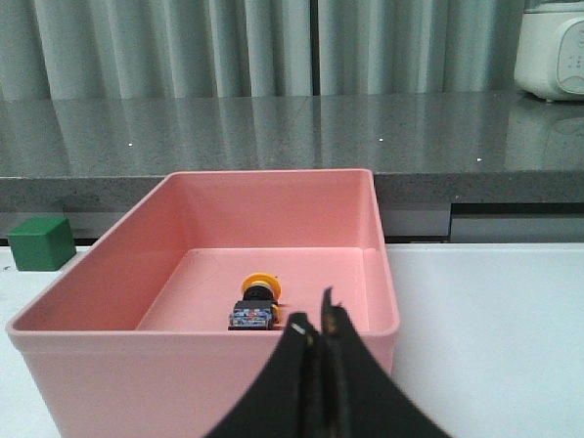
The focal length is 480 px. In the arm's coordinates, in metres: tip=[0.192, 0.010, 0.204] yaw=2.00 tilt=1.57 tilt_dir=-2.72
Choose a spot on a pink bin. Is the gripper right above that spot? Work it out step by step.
Pink bin: pixel (206, 383)
Spot straight below the gripper: below the picture
Error right in the picture ≈ -0.075 m
Error up in the picture ≈ 0.143 m
Picture right, in the arm's axes = (cos(yaw), sin(yaw)) = (cos(2.00), sin(2.00)) = (-0.416, 0.909)
Picture up, in the arm's axes = (-sin(yaw), cos(yaw)) = (-0.909, -0.416)
Move = error right · picture right + error up · picture up = -0.075 · (-0.416, 0.909) + 0.143 · (-0.909, -0.416) = (-0.099, -0.128) m
Target = tip + move = (0.192, 0.010) + (-0.099, -0.128) = (0.093, -0.118) m
Length of the move = √((-0.099)² + (-0.128)²) = 0.162 m
Lined up (within 0.02 m)? 0.162 ≥ 0.02, so no
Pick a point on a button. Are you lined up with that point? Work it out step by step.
Button: pixel (256, 302)
Spot straight below the gripper: below the picture
Error right in the picture ≈ -0.060 m
Error up in the picture ≈ 0.274 m
Picture right, in the arm's axes = (cos(yaw), sin(yaw)) = (cos(2.00), sin(2.00)) = (-0.416, 0.909)
Picture up, in the arm's axes = (-sin(yaw), cos(yaw)) = (-0.909, -0.416)
Move = error right · picture right + error up · picture up = -0.060 · (-0.416, 0.909) + 0.274 · (-0.909, -0.416) = (-0.224, -0.169) m
Target = tip + move = (0.192, 0.010) + (-0.224, -0.169) = (-0.032, -0.159) m
Length of the move = √((-0.224)² + (-0.169)²) = 0.281 m
Lined up (within 0.02 m)? 0.281 ≥ 0.02, so no
